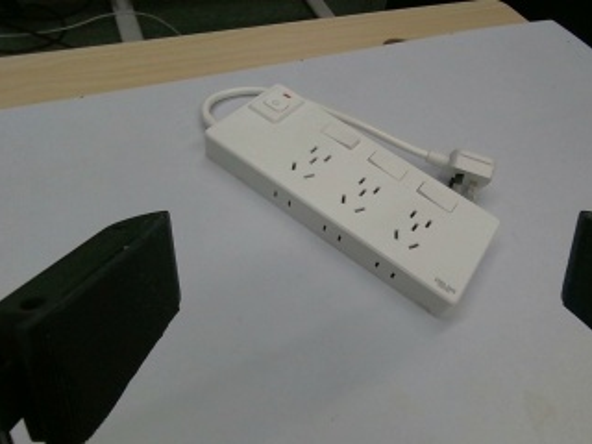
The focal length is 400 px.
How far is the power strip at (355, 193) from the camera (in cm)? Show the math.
Real span ≈ 21.2 cm
Edges: (233, 111), (473, 272)
Span in pixels = √((473 - 233)² + (272 - 111)²) = 289 px
Distance = focal length × real span / span in pixels = 400 × 21.2 / 289 = 29.3 cm
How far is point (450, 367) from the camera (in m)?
0.247
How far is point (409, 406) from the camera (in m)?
0.230
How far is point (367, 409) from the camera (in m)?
0.226
